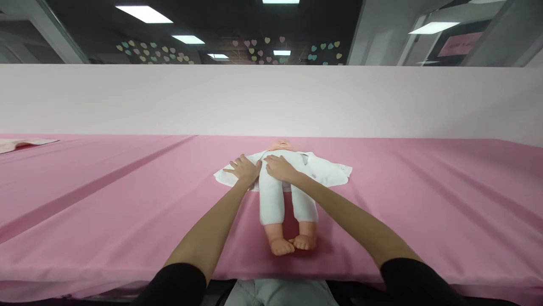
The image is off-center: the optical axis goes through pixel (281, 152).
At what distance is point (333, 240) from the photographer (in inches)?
10.86

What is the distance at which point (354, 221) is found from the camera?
9.36 inches

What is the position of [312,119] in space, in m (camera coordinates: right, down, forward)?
(0.160, -0.232, 0.691)

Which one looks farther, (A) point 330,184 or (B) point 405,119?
(B) point 405,119

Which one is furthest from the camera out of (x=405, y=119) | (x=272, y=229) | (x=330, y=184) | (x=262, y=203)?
(x=405, y=119)

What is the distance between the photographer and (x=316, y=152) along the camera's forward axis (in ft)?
2.189

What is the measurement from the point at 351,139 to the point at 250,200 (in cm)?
62.7

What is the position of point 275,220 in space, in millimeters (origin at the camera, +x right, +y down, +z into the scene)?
(-12, 182, 275)

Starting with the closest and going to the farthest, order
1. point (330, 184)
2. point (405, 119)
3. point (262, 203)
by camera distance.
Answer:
1. point (262, 203)
2. point (330, 184)
3. point (405, 119)

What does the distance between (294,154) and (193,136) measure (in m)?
0.688

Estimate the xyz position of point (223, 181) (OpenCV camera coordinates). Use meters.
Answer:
(-0.188, 0.119, 0.428)

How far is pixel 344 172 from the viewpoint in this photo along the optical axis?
480 millimetres

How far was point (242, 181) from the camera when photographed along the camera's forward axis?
1.183 ft

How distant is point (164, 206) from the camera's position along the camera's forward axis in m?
0.356

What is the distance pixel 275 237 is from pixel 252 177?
19.1 cm

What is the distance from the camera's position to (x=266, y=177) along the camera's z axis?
0.382 metres

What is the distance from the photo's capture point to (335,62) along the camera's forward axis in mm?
1762

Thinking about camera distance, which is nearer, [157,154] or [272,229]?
[272,229]

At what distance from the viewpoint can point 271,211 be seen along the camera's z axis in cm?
29.1

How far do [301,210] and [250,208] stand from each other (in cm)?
13.9

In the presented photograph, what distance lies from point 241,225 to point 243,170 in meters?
0.184

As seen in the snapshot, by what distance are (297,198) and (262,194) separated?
0.288 ft

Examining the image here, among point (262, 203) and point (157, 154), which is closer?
point (262, 203)
